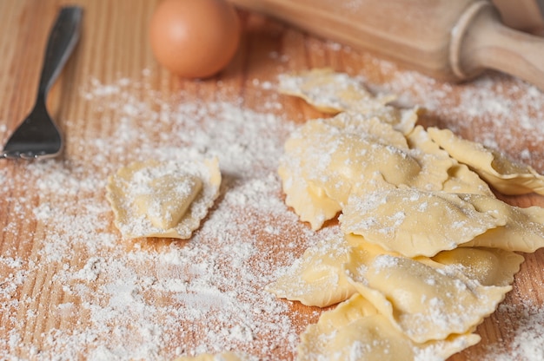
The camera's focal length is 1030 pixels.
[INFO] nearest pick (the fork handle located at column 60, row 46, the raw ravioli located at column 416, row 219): raw ravioli
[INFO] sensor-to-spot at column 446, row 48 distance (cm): 52
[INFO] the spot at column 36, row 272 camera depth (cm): 44
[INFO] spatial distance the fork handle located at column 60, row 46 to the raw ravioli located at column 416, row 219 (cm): 24
